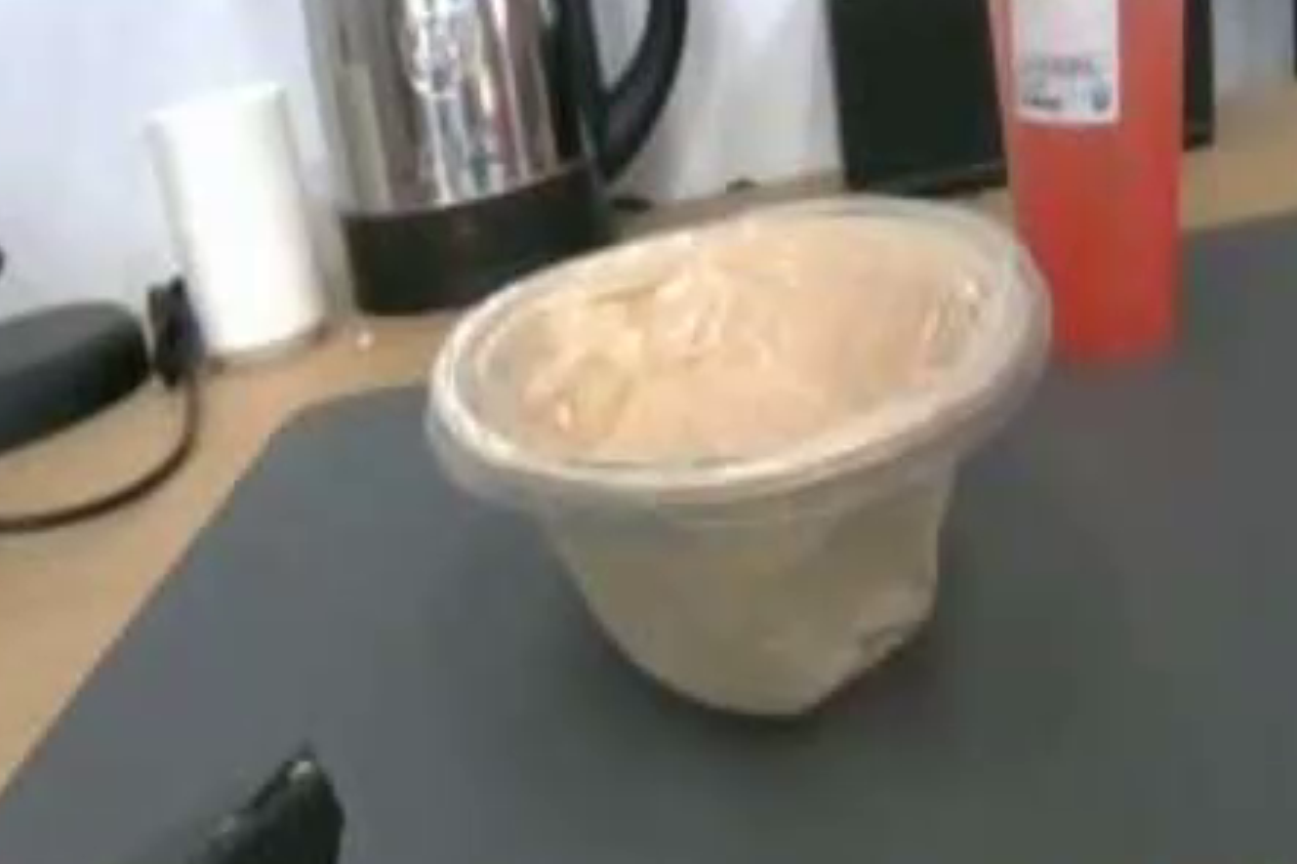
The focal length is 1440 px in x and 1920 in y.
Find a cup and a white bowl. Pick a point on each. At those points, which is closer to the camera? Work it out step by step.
Cup: pixel (226, 153), depth ≈ 71.1 cm
White bowl: pixel (771, 344), depth ≈ 45.1 cm
Comparison: 45.1 < 71.1
Closer: white bowl
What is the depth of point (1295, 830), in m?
0.289
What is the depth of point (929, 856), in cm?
30.3
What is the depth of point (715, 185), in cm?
90.6
